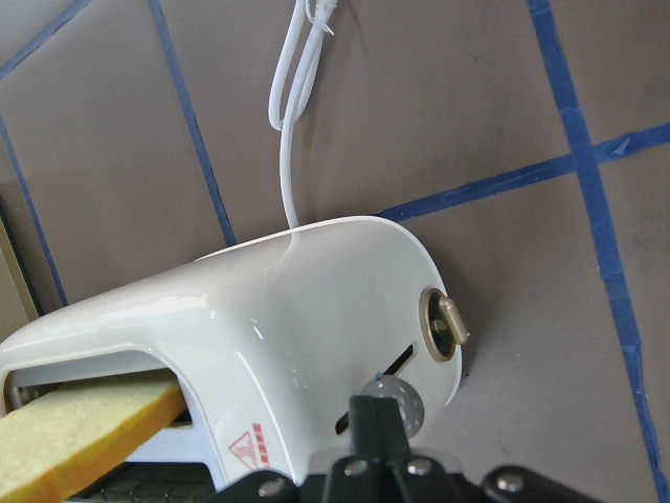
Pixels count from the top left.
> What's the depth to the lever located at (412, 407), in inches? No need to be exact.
Estimated at 7in.
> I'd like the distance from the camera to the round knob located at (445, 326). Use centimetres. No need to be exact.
25cm from the camera.
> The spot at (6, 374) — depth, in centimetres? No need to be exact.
Estimated at 25cm.
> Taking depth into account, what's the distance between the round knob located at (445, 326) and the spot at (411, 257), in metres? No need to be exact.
Approximately 0.04m.
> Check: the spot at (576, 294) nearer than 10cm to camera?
No.
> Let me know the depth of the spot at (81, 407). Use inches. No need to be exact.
The depth is 8in.
